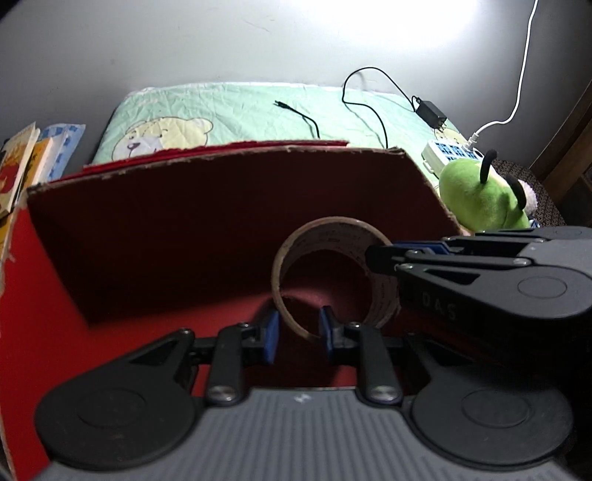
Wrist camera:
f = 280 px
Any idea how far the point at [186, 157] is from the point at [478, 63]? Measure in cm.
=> 82.4 cm
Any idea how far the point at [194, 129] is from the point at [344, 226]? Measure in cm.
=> 32.0 cm
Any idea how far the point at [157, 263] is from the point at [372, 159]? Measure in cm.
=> 19.8 cm
